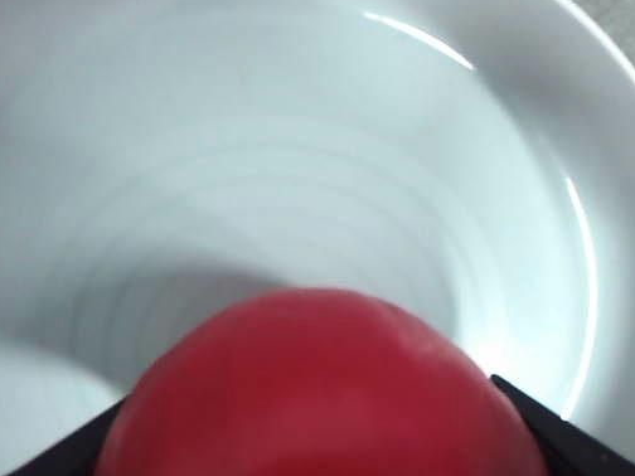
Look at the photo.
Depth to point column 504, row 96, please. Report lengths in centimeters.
11.5

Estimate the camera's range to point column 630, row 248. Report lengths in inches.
4.8

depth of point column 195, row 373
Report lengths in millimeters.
76

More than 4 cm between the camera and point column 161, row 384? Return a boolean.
True

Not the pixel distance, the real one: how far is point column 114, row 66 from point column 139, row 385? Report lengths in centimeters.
6.1

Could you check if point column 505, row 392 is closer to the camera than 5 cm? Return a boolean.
False

